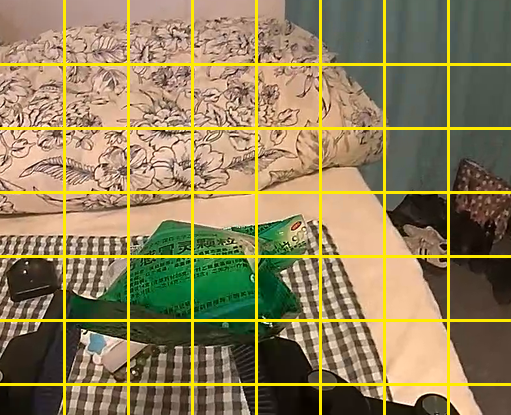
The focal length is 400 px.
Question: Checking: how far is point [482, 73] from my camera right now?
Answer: ~148.8 centimeters

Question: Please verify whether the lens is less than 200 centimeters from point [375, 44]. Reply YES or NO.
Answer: YES

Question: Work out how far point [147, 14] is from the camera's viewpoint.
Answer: ~119.3 centimeters

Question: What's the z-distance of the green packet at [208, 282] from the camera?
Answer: ~9.3 centimeters

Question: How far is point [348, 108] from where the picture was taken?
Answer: ~82.9 centimeters

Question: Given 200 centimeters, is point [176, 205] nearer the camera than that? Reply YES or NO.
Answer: YES

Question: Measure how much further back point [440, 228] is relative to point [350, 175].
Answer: ~84.0 centimeters

